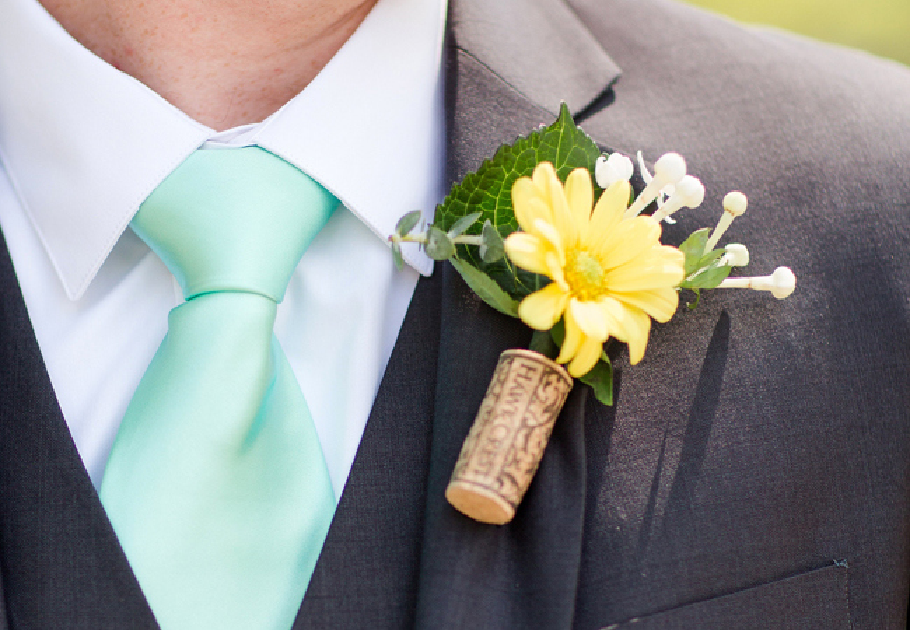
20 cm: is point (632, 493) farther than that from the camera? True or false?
True
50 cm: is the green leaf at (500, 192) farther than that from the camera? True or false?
False
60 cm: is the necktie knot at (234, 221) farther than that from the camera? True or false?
False
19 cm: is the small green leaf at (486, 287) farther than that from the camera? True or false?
True
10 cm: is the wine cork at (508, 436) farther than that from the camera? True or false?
True
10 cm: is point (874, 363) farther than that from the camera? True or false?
True
